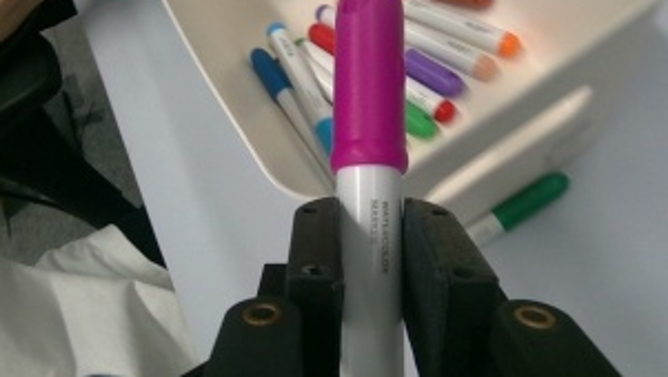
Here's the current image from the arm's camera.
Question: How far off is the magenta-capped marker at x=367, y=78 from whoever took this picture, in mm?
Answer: 114mm

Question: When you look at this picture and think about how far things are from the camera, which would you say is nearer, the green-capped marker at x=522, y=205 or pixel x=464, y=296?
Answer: pixel x=464, y=296

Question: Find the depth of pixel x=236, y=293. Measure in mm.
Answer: 340mm

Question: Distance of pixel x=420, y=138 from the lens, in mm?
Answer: 318mm

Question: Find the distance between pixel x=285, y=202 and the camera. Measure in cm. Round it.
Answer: 35cm

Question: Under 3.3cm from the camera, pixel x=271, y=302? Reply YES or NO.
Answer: NO

